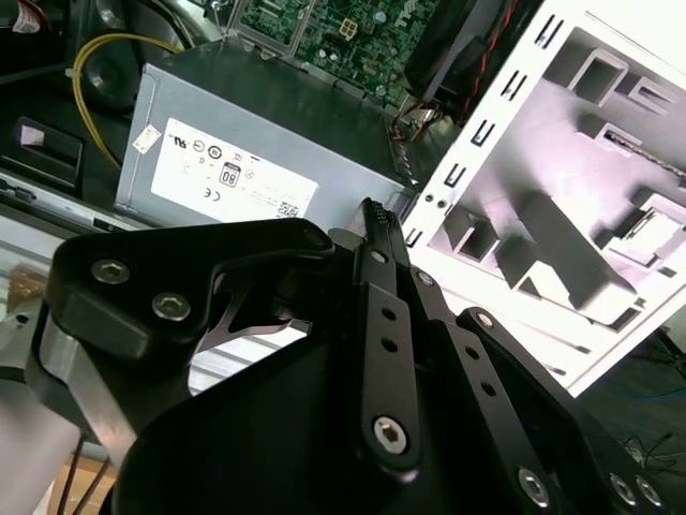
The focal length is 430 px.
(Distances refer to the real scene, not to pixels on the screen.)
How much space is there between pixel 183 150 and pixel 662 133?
368 millimetres

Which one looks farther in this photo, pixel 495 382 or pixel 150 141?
pixel 150 141

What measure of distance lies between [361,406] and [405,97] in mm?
300

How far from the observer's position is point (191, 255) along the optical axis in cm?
8.9

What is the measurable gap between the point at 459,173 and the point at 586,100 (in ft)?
0.701

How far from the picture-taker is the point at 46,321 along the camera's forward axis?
0.251ft

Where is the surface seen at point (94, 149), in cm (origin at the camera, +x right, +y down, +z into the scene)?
(-16.7, -7.1, 28.3)

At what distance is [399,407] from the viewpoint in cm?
7.0

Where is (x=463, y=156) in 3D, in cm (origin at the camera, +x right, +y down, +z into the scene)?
(5.5, -4.4, 19.0)

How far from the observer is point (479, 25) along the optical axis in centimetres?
17.4

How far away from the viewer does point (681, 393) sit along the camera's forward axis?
5.568 ft

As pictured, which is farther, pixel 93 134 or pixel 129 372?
pixel 93 134

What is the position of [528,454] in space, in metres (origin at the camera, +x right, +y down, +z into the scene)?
(0.032, 0.034, 0.071)

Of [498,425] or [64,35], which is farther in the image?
[64,35]

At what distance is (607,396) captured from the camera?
1.721 m

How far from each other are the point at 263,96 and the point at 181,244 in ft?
0.525

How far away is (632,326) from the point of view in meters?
0.459

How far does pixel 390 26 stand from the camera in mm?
302

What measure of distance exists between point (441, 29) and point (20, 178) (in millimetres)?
229

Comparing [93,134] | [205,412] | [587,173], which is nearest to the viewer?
[205,412]

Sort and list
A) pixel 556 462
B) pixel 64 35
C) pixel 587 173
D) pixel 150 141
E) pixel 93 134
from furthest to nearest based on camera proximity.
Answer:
pixel 587 173 > pixel 64 35 > pixel 93 134 > pixel 150 141 > pixel 556 462

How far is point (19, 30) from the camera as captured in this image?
0.846ft

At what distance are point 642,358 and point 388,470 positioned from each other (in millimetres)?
1947
